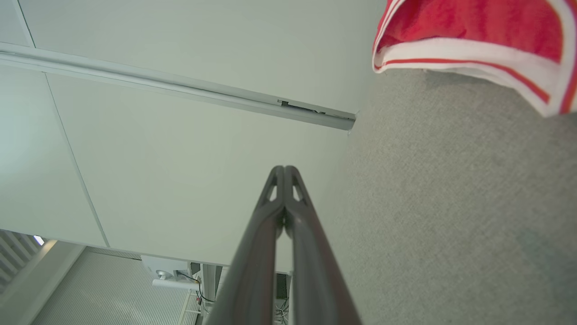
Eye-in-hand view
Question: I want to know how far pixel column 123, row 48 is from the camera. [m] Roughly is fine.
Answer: 0.62 m

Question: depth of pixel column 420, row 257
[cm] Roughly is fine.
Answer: 19 cm

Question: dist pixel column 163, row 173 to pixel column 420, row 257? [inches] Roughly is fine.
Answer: 37 in

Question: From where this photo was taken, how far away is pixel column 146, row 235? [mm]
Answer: 1151 mm

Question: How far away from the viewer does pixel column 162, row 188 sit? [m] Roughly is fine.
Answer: 0.94 m

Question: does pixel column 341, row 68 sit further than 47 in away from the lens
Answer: no

